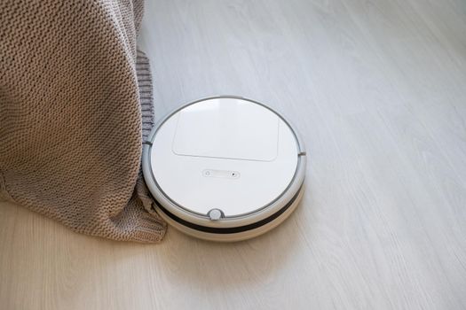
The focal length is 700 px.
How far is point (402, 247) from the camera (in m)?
1.47
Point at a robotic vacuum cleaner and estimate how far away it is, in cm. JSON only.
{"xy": [224, 168], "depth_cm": 149.1}
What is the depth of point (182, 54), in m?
1.84
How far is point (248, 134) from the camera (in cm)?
154.3
